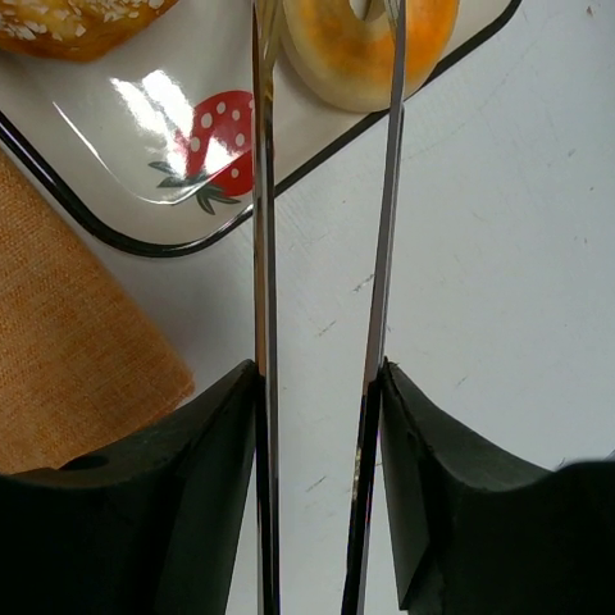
Query: how far to the white plate at (106, 128) from the fingertips
Measure in m. A rough figure will do.
Result: Distance is 0.15 metres.
